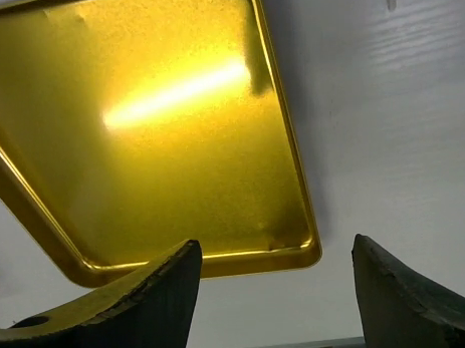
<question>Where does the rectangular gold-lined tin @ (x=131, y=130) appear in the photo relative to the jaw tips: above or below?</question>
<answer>above</answer>
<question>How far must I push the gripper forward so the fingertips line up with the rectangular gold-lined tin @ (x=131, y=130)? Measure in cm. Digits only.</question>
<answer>8.2</answer>
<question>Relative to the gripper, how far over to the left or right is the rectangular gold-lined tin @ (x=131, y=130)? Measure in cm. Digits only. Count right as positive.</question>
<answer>-8.0</answer>
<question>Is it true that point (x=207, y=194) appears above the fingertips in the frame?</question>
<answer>yes</answer>
